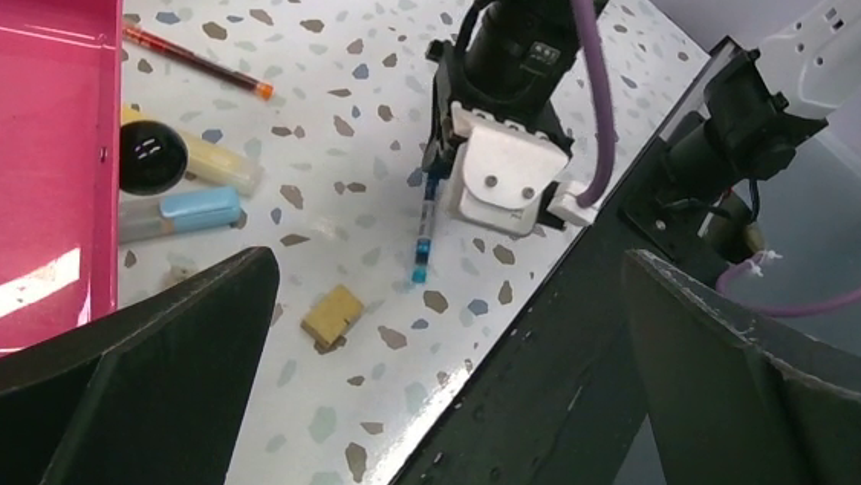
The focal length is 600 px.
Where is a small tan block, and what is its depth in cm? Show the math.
Position in the image: (337, 312)
Opposite edges: (312, 337), (353, 296)
Size in the image = sqrt((353 - 312)^2 + (337 - 296)^2) = 58 px
Real size: about 3.4 cm
Distance = focal length * real size / size in the image = 600 * 3.4 / 58 = 35.2 cm
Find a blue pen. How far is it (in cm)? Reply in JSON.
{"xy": [428, 213], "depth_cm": 43.5}
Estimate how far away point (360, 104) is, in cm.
46.9
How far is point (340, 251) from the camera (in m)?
0.396
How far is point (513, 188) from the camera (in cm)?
27.9
